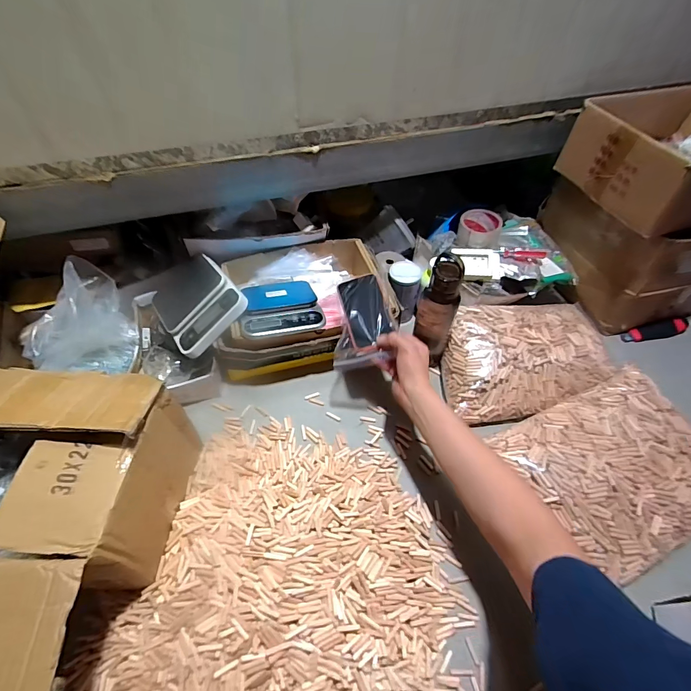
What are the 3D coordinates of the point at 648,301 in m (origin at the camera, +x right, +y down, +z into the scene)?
(0.671, -0.097, 0.843)

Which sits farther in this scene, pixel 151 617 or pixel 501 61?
pixel 501 61

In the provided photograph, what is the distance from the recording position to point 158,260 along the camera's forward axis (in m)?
0.862

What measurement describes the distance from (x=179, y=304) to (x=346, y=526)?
48.8 centimetres

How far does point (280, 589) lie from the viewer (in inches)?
19.47

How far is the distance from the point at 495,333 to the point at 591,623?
1.696ft

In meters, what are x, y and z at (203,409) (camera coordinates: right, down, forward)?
(-0.265, 0.119, 0.708)

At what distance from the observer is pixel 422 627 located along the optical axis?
19.67 inches

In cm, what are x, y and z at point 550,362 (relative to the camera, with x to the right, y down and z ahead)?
(37.3, 3.0, 69.1)

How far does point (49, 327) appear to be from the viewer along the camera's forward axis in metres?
0.670

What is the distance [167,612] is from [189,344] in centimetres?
38.9

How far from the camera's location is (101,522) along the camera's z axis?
40.6 centimetres

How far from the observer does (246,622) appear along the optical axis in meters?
0.460

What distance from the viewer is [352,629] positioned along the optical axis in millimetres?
475

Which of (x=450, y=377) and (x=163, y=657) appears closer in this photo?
(x=163, y=657)

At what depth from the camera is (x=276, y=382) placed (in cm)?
75.7

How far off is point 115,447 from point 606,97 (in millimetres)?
1111

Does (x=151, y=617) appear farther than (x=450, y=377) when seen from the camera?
No

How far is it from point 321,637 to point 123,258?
758 millimetres

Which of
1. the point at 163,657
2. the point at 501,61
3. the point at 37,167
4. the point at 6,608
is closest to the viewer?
the point at 6,608

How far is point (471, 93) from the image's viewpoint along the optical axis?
699 millimetres

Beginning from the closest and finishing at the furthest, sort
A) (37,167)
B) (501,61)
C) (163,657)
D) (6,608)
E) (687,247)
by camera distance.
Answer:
(6,608)
(163,657)
(37,167)
(501,61)
(687,247)

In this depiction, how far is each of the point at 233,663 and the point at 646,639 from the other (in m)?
0.426
